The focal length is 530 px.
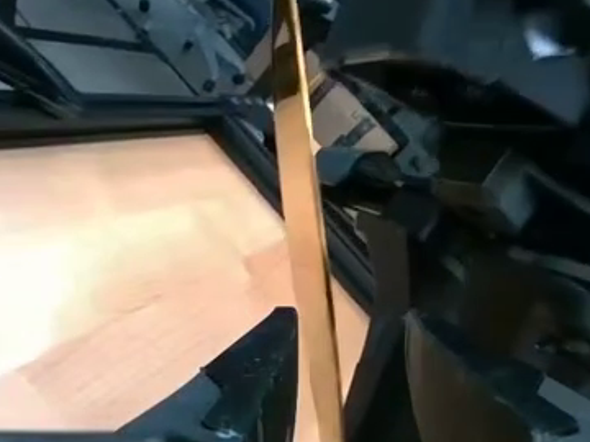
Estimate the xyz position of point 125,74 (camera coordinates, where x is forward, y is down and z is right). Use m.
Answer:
(2.152, -0.593, -0.688)

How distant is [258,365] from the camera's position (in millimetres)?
75

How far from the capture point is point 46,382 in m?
0.19

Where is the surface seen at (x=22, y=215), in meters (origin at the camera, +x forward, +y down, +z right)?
(0.236, -0.002, -0.123)

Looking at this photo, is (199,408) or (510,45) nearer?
(199,408)

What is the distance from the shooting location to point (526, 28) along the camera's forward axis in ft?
0.33

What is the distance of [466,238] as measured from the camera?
0.486ft

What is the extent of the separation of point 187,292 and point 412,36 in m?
0.21

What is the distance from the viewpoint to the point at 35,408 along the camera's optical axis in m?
0.18

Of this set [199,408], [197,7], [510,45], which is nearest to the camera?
[199,408]

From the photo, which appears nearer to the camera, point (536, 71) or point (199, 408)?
point (199, 408)

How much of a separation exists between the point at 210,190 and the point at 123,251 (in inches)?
4.13

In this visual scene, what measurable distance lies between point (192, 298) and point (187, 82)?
2.42 meters

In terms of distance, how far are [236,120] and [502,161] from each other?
308mm

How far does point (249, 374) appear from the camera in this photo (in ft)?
0.24

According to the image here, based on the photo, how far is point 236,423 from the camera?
0.06m

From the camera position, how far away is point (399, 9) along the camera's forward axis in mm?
103

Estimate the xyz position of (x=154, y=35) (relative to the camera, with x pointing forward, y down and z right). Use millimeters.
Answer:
(2606, -909, -687)

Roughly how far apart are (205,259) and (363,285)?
5.20 inches

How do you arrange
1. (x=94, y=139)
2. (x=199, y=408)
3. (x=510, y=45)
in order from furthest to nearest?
1. (x=94, y=139)
2. (x=510, y=45)
3. (x=199, y=408)

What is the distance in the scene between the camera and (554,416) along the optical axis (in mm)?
61

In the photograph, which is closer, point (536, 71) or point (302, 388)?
point (536, 71)

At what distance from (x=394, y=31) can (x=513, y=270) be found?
6.5 cm
